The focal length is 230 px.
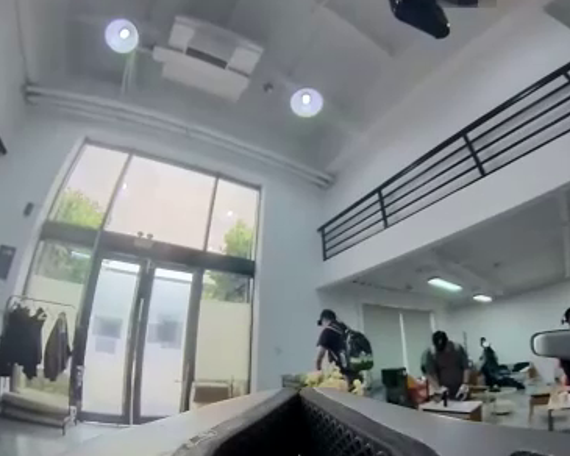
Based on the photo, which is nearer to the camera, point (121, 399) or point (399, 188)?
point (121, 399)

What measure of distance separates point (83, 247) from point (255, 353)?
117.73 inches

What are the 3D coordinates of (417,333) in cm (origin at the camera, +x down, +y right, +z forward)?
(270.8, 357.0, 534.2)

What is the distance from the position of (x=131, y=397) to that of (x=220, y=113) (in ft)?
16.815

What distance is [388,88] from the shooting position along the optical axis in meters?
4.006

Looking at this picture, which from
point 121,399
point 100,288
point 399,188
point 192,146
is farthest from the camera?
point 192,146

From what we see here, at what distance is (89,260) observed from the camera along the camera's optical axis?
2785 mm

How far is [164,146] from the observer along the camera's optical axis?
3.907 metres

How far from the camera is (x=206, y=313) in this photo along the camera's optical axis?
3323 mm

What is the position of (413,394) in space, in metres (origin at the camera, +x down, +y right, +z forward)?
(3.278, 2.632, 3.650)

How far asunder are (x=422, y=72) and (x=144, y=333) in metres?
6.001

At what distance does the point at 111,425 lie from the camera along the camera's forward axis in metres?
1.954

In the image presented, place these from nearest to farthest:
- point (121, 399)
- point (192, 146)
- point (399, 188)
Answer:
point (121, 399) → point (399, 188) → point (192, 146)

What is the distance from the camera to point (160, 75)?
3.750 m

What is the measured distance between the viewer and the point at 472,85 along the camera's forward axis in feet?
8.694

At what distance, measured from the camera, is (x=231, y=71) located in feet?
11.247

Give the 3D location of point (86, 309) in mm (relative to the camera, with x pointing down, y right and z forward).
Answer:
(989, -2687, 2500)

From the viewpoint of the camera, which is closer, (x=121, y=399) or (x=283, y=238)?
(x=121, y=399)

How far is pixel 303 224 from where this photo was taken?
476.9 cm

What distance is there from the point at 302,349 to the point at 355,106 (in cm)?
468.2

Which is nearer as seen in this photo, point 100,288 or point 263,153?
point 100,288

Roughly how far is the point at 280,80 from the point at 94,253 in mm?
4184

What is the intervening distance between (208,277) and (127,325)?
4.607 feet
